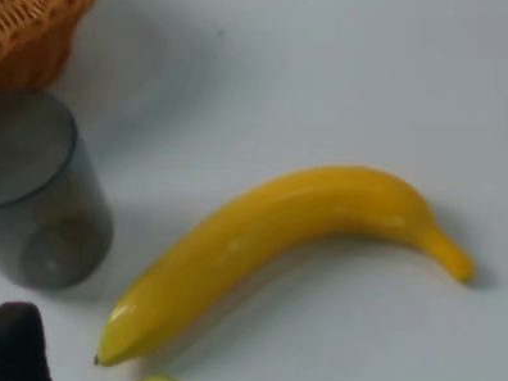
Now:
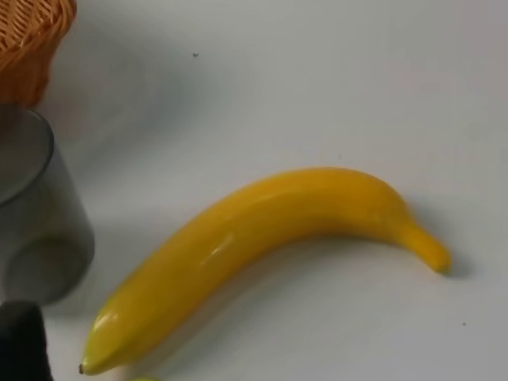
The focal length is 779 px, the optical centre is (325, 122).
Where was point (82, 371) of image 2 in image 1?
[97, 362]
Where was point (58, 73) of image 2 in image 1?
[79, 43]
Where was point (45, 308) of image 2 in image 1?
[61, 292]
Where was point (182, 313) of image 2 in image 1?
[199, 309]
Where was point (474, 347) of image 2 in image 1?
[491, 359]
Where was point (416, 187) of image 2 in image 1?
[440, 188]
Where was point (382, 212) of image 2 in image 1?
[406, 215]
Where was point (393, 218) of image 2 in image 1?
[416, 223]
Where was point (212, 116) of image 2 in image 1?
[235, 98]
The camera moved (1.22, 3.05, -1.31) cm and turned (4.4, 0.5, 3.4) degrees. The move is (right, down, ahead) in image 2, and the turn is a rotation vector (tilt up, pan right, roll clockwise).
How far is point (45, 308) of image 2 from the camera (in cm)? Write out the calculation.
Same point in image 1: (61, 292)
Lens distortion: small
Corrected for the turn = (61, 292) rotated by (-4.4, -0.5, -3.4) degrees = (60, 373)
Parallax in y = 373 - 308 = 65 px
Pixels from centre = 373 - 122 = 251 px
Depth = (focal length * move down - pixels from centre * move ahead) / parallax = (779 * 3.05 - 251 * (-1.31)) / 65 = (2375.95 - (-328.81)) / 65 = 2704.76 / 65 = 41.6 cm
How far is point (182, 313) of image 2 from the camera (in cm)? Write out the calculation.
Same point in image 1: (199, 309)
Lens distortion: small
Corrected for the turn = (199, 309) rotated by (-4.4, -0.5, -3.4) degrees = (203, 381)
Parallax in y = 381 - 313 = 68 px
Pixels from centre = 381 - 122 = 259 px
Depth = (focal length * move down - pixels from centre * move ahead) / parallax = (779 * 3.05 - 259 * (-1.31)) / 68 = (2375.95 - (-339.29)) / 68 = 2715.24 / 68 = 39.9 cm
